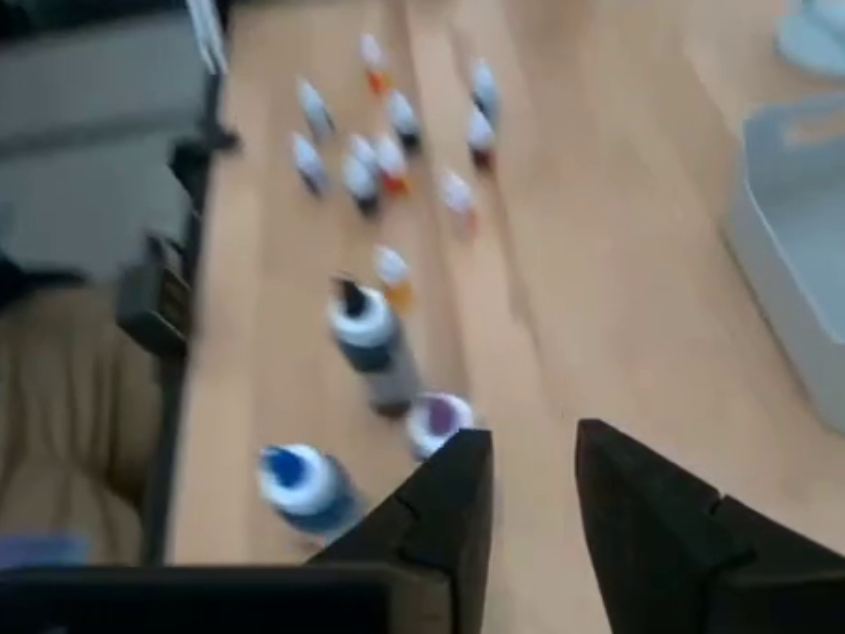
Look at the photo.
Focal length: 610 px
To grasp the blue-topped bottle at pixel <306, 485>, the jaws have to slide left.
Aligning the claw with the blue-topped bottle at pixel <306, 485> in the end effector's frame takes 8.3 centimeters to the left and 9.2 centimeters down.
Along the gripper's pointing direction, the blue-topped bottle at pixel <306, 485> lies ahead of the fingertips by 12.0 centimeters.
